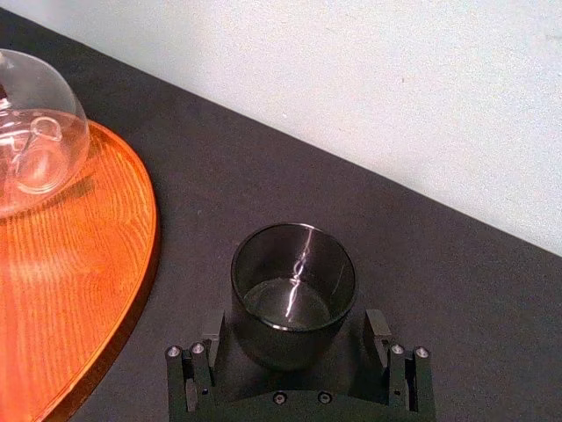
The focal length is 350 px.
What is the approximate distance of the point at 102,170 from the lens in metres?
0.294

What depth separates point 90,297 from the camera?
0.215 meters

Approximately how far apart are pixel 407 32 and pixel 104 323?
28.3cm

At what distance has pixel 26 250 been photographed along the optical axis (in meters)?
0.234

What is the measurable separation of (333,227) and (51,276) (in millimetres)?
200

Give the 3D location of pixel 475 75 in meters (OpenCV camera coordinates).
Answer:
(0.136, -0.100, 0.243)

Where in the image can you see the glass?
(294, 282)

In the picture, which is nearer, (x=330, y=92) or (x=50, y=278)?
(x=50, y=278)

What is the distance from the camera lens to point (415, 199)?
0.307m

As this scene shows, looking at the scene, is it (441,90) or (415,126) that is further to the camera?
(415,126)

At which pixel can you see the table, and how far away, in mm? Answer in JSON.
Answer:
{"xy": [492, 291], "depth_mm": 248}

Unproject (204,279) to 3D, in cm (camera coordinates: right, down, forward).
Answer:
(-5.3, 4.2, 23.4)

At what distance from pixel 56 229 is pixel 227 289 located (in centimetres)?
13.4

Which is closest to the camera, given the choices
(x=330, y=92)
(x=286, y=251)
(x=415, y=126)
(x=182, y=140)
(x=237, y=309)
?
(x=237, y=309)

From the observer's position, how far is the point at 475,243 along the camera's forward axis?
27.7 centimetres

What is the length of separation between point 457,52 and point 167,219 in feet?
0.800

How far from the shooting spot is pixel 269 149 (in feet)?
1.109

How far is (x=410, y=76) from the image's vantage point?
10.50 inches

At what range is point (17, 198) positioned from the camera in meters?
0.233

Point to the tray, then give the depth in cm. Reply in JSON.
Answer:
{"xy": [89, 229], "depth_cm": 25.0}
